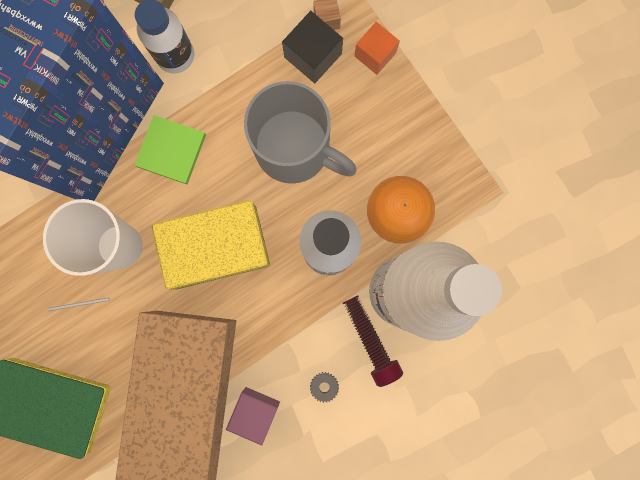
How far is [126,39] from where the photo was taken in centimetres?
54.5

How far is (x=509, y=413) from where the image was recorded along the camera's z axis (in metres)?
0.637

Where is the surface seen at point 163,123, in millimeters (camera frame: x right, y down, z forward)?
(-170, -127, 655)

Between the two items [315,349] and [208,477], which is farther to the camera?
[315,349]

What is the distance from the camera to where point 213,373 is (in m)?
0.577

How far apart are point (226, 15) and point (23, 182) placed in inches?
11.43

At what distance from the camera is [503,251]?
653mm

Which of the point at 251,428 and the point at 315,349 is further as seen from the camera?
the point at 315,349

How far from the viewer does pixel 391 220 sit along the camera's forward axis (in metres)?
0.594

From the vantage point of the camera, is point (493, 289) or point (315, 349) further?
point (315, 349)

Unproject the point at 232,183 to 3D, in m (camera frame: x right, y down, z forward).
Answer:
(-0.096, -0.062, 0.659)

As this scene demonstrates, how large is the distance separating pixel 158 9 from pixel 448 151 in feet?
1.087

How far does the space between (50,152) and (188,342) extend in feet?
0.697

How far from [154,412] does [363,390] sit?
0.702 feet

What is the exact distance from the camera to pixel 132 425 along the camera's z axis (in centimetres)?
57.3

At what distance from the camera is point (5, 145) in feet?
1.507

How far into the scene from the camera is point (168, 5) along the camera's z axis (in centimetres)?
67.2
